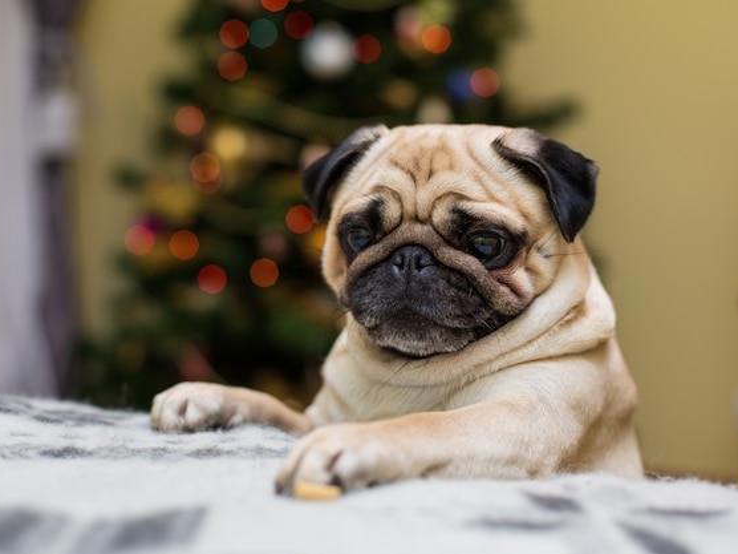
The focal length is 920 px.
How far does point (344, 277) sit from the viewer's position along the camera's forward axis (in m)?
1.58

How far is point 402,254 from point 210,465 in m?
0.51

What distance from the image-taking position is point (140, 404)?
3.85m

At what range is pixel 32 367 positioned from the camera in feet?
13.8

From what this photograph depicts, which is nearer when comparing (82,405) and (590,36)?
(82,405)

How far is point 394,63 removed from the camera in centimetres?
361

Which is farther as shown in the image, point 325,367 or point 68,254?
point 68,254

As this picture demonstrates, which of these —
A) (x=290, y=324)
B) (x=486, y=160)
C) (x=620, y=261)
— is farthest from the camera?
(x=620, y=261)

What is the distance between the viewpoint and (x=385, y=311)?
141cm

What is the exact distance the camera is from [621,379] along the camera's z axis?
1.51 metres

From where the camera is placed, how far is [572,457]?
1347 millimetres

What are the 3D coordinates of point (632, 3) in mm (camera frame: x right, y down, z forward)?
(1161, -1205, 4040)

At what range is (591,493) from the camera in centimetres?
100

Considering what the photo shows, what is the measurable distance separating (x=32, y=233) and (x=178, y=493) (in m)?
3.69

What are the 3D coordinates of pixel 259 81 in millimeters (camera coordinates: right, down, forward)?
(-451, -803, 3795)

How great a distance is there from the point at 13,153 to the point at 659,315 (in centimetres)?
298

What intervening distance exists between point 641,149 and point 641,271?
0.54m

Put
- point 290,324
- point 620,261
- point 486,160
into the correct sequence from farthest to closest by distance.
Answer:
point 620,261
point 290,324
point 486,160

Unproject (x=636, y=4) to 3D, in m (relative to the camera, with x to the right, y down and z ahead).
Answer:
(1.18, -1.20, 4.03)

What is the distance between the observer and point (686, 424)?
404 centimetres

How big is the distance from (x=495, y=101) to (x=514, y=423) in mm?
2674

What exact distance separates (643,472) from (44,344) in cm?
338

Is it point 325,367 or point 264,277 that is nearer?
point 325,367
